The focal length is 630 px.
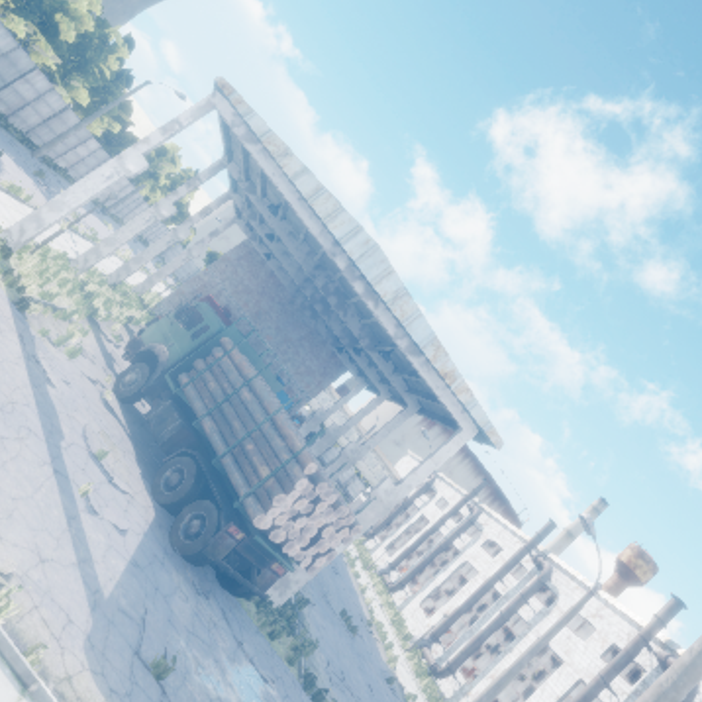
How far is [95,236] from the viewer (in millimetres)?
36963

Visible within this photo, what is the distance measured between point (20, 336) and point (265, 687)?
944cm

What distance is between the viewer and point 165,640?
11.5m

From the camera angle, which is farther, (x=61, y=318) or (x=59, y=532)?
(x=61, y=318)

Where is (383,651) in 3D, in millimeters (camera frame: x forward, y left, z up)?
(33267, -1555, -14277)

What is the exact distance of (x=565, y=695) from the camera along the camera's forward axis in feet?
118

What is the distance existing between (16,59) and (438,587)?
47.5 m

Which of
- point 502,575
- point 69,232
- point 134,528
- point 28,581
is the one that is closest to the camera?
point 28,581

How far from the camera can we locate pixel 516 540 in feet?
167

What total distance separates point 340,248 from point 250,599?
10.0 meters

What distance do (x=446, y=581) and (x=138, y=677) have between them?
46.7m

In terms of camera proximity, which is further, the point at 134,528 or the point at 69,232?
the point at 69,232

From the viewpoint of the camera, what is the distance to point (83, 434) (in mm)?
14350

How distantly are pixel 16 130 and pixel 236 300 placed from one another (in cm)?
1753

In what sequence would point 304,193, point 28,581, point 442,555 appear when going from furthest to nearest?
1. point 442,555
2. point 304,193
3. point 28,581

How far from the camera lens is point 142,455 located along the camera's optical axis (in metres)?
17.4

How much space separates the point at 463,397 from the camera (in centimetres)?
1966

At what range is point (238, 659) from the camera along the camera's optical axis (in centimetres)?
1417

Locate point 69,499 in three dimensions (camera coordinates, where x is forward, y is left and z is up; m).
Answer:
(11.59, 4.98, -2.50)

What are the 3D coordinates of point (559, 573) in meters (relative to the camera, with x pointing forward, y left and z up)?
(44.05, -13.69, -14.12)

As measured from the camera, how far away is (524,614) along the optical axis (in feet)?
142

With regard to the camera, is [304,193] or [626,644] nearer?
[304,193]

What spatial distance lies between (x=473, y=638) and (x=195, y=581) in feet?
106
